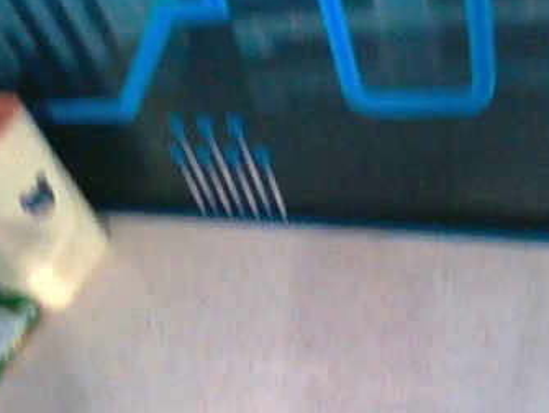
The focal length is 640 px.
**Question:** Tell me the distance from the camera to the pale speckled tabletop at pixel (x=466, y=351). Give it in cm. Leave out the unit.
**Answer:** 54.3

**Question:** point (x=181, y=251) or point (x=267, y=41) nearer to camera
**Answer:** point (x=267, y=41)

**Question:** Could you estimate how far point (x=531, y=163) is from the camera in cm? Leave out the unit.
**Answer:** 56.2

